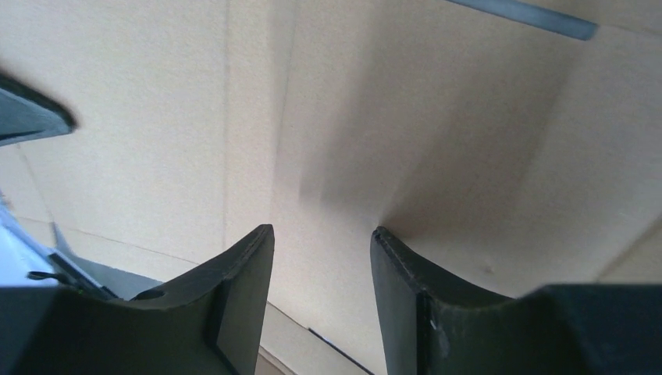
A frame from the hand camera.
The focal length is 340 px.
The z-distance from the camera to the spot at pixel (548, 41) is 8.8cm.
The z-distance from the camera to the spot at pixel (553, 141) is 9.8cm.
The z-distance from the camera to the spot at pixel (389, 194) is 13.5cm.
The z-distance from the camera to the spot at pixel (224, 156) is 16.5cm.
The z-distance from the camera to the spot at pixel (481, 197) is 11.7cm.
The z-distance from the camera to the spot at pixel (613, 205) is 9.7cm.
